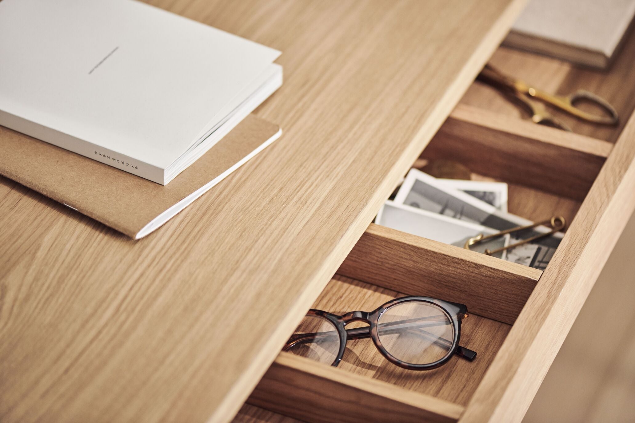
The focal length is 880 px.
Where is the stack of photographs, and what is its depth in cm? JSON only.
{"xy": [464, 217], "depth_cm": 59.4}
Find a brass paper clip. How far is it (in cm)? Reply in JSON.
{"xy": [549, 222], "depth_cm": 58.1}
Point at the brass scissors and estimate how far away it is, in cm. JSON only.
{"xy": [550, 99], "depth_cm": 65.6}
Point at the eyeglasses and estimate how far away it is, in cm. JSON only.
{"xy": [389, 333], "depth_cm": 50.9}
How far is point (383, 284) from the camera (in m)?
0.540
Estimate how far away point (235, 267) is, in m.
0.466
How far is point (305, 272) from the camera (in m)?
0.463
